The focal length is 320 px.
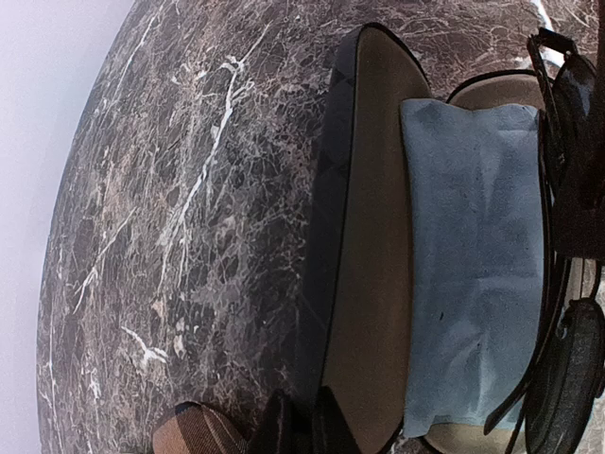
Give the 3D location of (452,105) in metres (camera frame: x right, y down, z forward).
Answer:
(0.065, -0.051, 0.117)

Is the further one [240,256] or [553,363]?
[240,256]

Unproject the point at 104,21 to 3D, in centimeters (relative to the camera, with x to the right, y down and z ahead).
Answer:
(-35.5, -38.5, 44.7)

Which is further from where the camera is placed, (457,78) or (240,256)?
(240,256)

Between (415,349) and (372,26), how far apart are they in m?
0.114

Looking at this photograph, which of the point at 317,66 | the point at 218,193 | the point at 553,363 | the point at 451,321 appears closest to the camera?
the point at 553,363

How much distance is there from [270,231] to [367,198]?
3.80 inches

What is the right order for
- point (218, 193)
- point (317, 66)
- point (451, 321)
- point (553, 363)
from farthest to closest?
point (218, 193) → point (317, 66) → point (451, 321) → point (553, 363)

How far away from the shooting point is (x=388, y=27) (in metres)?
0.169

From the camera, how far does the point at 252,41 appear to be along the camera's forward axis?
0.232 m

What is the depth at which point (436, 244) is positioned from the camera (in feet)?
0.365

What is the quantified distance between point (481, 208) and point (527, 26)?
0.388 feet

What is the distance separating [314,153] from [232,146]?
0.219ft

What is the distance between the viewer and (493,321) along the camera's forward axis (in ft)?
0.338

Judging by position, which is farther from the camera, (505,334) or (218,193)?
(218,193)

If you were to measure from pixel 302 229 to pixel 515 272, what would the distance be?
108 mm

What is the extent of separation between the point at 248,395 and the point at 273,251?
0.282ft

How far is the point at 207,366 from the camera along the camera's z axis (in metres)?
0.189

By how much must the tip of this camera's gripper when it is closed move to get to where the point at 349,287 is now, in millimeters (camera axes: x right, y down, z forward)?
(12, -38, -5)

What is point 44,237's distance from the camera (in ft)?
1.381

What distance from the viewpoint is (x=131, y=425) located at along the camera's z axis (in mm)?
222

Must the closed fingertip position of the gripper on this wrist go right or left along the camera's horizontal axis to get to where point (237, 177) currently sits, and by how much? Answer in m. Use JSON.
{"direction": "left", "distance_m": 0.039}

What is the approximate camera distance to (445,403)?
0.104 metres

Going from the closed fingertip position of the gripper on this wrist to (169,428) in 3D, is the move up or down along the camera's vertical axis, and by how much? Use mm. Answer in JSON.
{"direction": "down", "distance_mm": 62}

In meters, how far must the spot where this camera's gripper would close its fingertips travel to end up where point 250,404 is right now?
0.093

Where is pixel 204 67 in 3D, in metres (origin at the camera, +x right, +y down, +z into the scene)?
(-0.081, -0.144, 0.259)

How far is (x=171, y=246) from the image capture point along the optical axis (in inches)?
8.98
